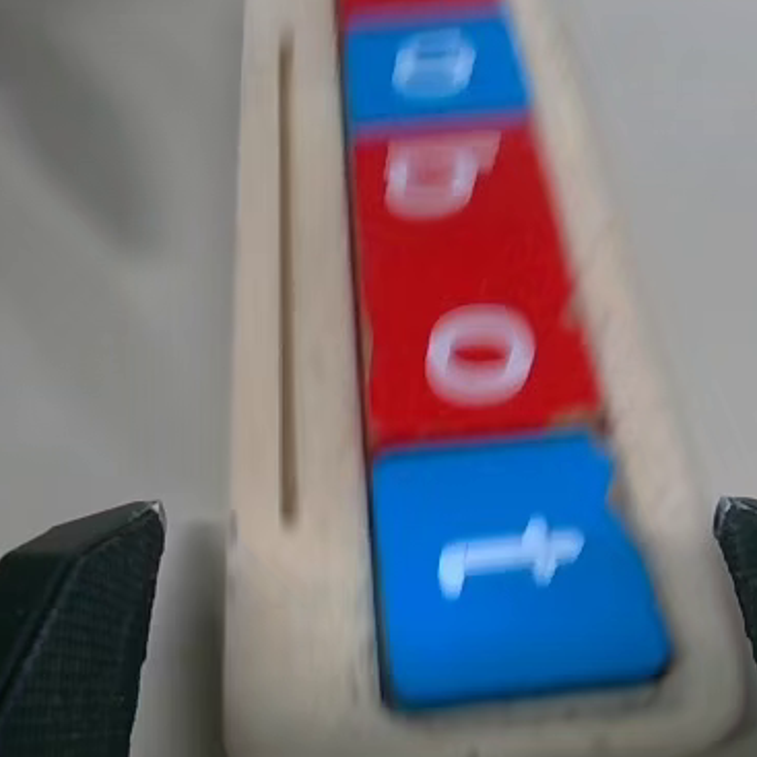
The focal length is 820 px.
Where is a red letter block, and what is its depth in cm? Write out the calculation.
Position in the image: (477, 351)
Endpoints: (359, 297), (563, 270)
Apparent size = sqrt((563 - 359)^2 + (297 - 270)^2) = 206 px
Actual size ≈ 3.0 cm
Distance = focal length * actual size / apparent size = 820 * 3.0 / 206 = 11.9 cm
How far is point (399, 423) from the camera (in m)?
0.11
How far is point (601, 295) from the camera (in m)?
0.12
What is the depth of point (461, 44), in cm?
14.7
